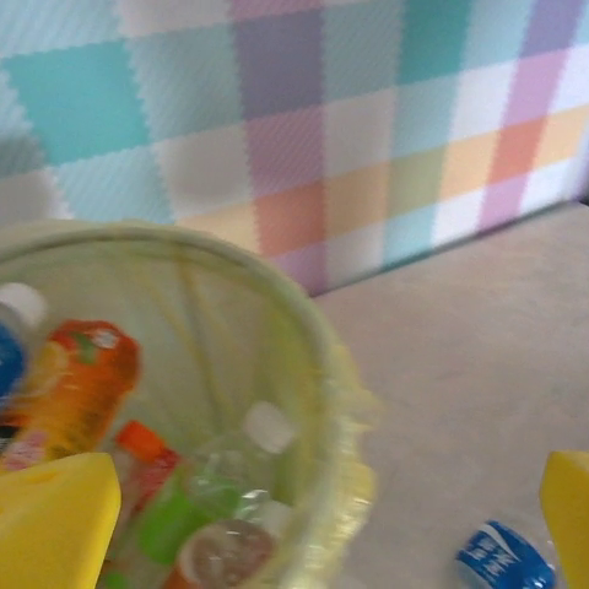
If the orange juice bottle located at (81, 377) were pushed to the left in the image, would it end up nearer the photo's centre?
A) yes
B) no
=> B
The orange juice bottle located at (81, 377) would fall on which page of a book spread, right or left, if the image is printed mirrored?
A) right
B) left
=> A
